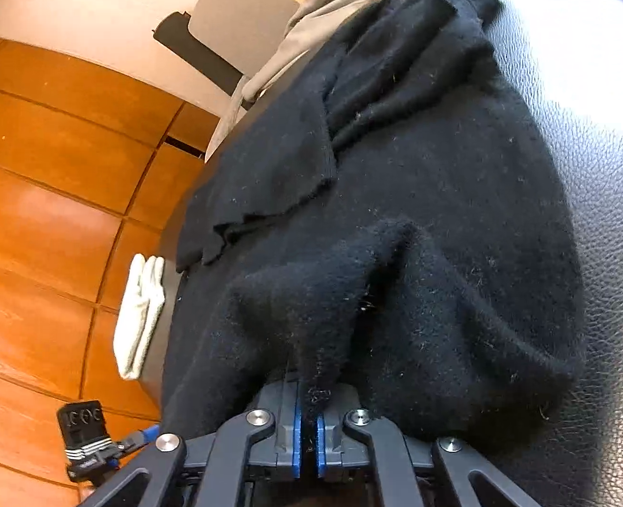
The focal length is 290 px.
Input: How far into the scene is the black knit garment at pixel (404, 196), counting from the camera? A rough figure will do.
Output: 12 cm
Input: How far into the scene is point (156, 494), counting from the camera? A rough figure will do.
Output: 4 cm
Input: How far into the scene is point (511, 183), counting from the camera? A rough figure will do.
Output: 8 cm
